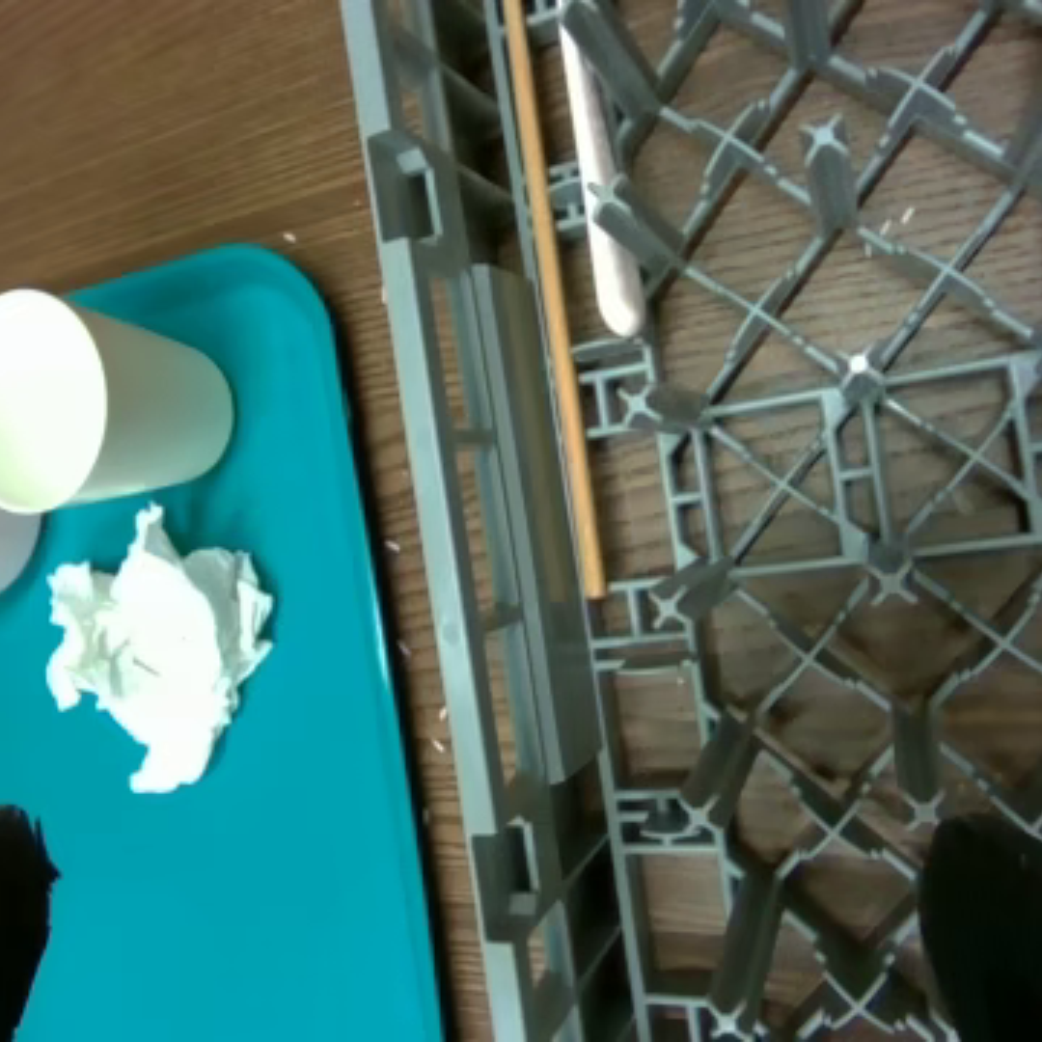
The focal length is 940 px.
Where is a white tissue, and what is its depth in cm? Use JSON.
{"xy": [160, 652], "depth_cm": 38.0}
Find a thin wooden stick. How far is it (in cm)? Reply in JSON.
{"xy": [565, 380], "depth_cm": 31.2}
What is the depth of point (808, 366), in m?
0.300
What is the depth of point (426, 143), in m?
0.260
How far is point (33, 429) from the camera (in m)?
0.340
